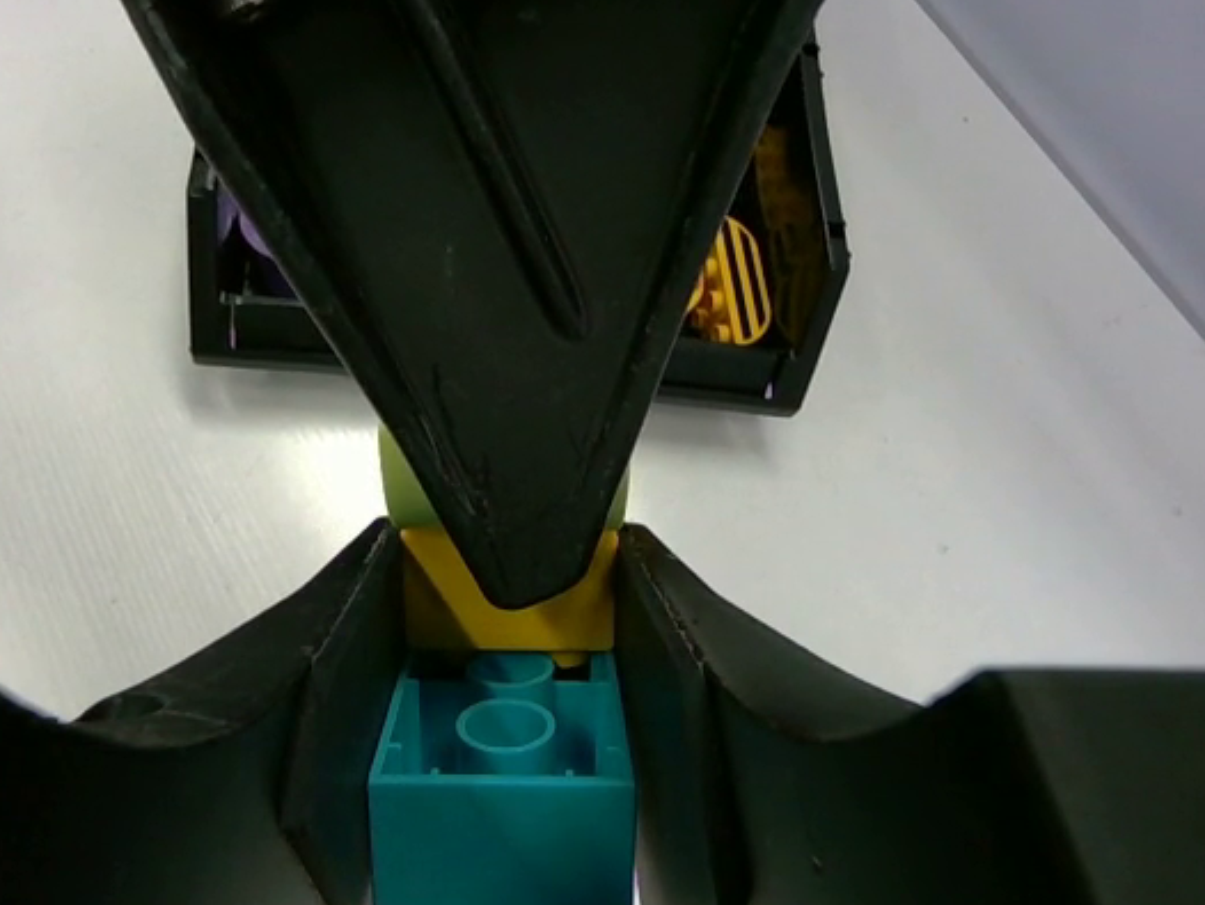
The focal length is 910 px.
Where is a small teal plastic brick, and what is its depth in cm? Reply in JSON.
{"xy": [502, 796], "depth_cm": 10.3}
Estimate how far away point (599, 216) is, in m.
0.10
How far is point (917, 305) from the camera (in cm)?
44.0
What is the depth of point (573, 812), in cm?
10.3
